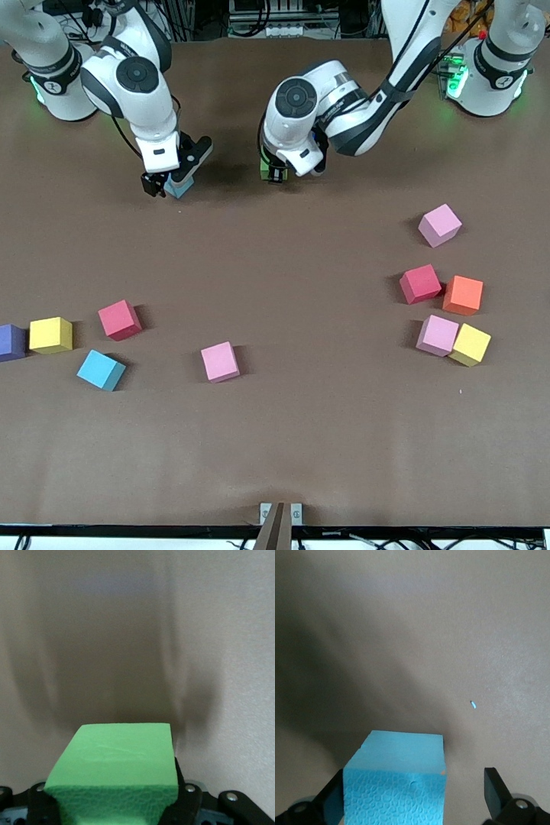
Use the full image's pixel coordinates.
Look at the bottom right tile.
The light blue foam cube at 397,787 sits 4.4 cm from the gripper's fingertips.
